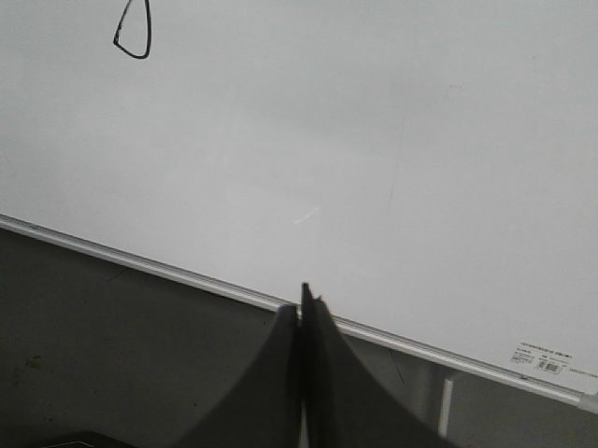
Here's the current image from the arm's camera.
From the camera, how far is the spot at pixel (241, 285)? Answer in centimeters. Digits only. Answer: 47.5
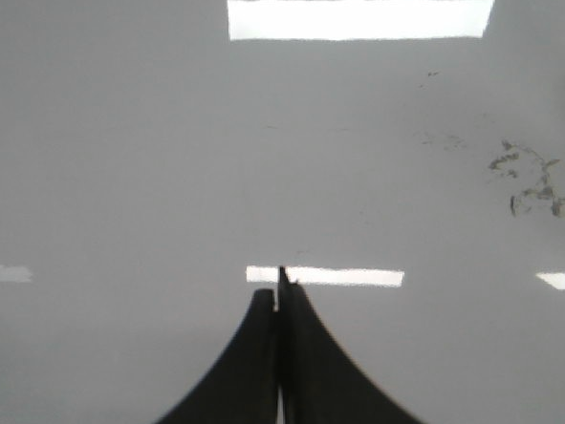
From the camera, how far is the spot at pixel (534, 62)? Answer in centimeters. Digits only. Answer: 37.1
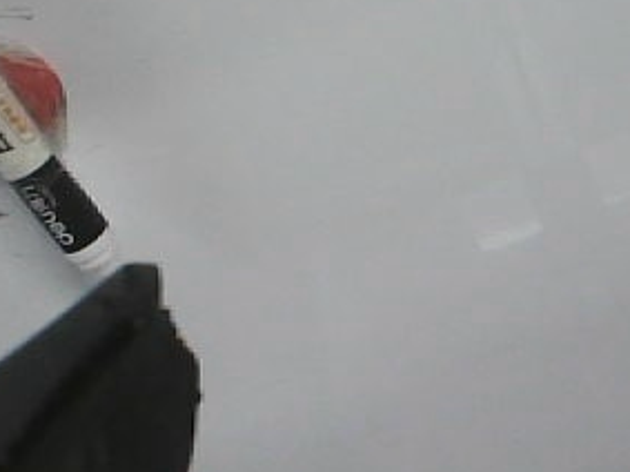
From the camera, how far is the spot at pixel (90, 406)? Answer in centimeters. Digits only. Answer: 9.7
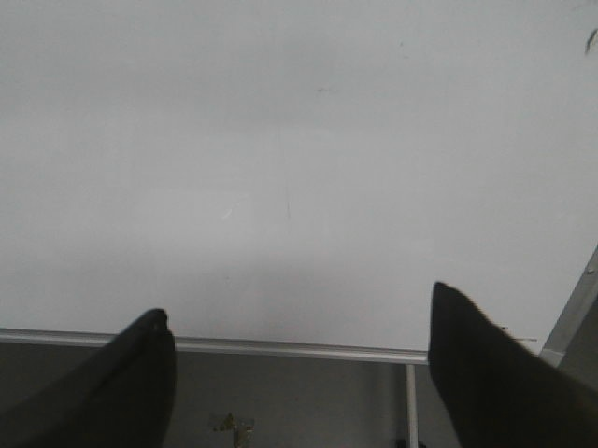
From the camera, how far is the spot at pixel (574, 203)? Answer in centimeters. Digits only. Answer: 33.0
